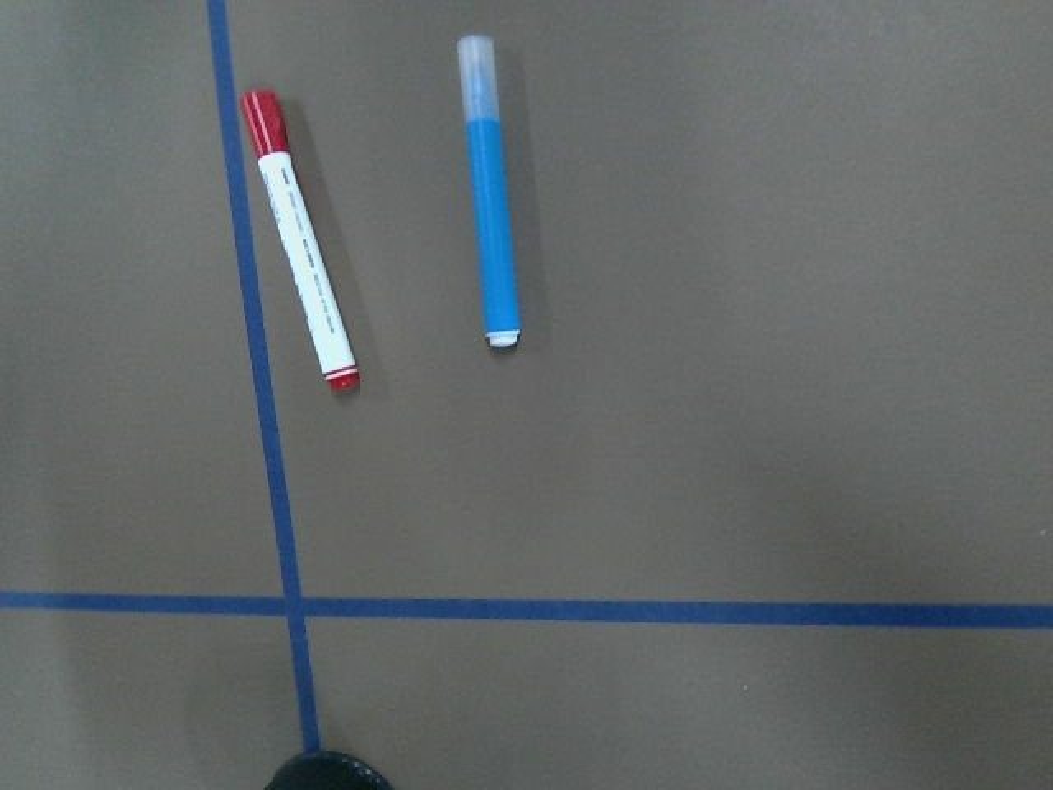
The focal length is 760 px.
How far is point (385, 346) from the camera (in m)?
0.358
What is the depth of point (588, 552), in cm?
34.2
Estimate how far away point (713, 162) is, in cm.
31.2
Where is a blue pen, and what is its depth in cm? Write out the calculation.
Location: (473, 48)
Edges: (474, 35), (504, 346)
Apparent size = √((504 - 474)² + (346 - 35)²) = 312 px
True size ≈ 13.3 cm
Depth = focal length · true size / apparent size = 760 · 13.3 / 312 = 32.4 cm
